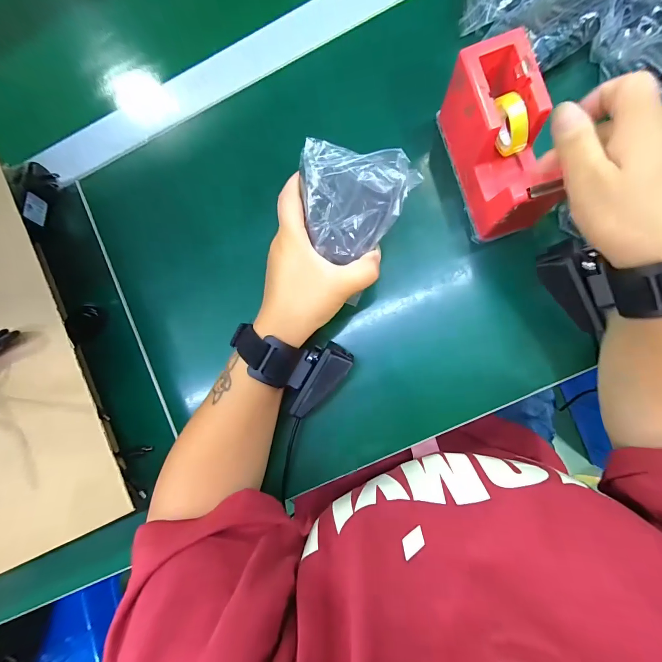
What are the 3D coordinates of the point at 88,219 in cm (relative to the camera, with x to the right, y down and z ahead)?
(-26.2, -12.1, 35.9)

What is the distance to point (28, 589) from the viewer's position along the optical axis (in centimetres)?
38.1

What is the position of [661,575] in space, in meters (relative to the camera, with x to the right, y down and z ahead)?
(0.160, 0.118, 0.161)

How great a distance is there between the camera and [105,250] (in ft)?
1.171

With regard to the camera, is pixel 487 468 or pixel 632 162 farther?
pixel 487 468

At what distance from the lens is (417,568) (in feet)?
0.628

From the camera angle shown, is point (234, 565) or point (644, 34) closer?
point (234, 565)

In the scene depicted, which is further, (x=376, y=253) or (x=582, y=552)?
(x=376, y=253)

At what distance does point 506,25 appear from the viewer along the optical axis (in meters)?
0.289

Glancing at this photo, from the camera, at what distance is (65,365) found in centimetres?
27.6

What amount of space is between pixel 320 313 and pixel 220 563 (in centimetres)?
18.0

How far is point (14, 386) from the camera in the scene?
0.285 metres

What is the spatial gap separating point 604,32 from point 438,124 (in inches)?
5.94

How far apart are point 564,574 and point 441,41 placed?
44.4cm

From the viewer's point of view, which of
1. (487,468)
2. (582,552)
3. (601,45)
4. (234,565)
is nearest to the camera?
(582,552)

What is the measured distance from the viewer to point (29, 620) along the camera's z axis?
566mm

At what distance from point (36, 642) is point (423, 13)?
111.9cm

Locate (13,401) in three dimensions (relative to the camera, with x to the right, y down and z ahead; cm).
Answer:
(-26.8, 5.9, 28.1)

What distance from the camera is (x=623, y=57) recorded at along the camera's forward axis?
27.6 cm

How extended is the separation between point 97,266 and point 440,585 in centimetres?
40.6

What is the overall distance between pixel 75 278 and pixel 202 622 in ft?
1.102

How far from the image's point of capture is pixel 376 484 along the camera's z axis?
0.836ft

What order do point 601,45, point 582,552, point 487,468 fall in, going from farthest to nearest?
point 601,45 → point 487,468 → point 582,552
